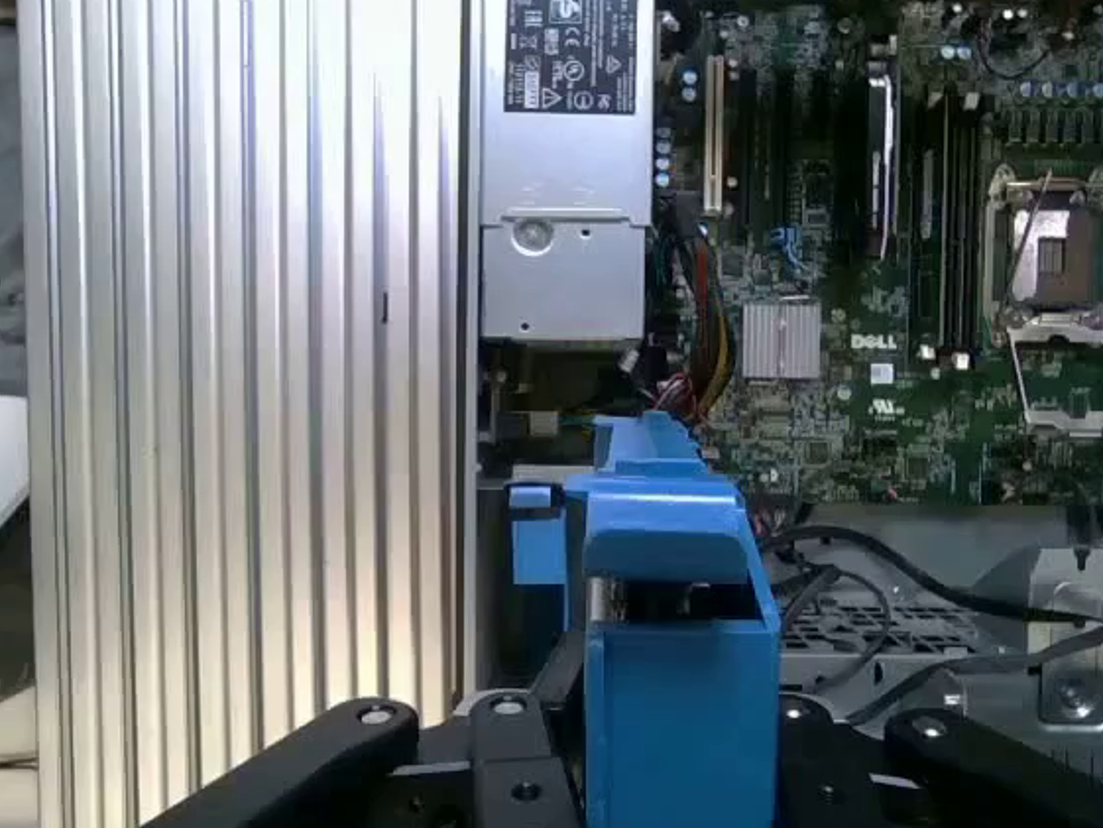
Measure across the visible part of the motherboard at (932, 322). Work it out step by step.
Physical span ≈ 27.8 cm
Edges: (932, 4), (932, 500)
Apparent span = 500 - 4 = 496 px
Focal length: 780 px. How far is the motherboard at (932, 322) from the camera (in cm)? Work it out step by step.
Depth = focal length * physical span / apparent span = 780 * 27.8 / 496 = 43.7 cm
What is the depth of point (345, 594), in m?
0.471
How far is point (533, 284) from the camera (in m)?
0.299
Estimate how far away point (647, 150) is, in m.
0.296
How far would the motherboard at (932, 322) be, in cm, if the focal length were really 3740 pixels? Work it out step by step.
Depth = focal length * physical span / apparent span = 3740 * 27.8 / 496 = 209.6 cm
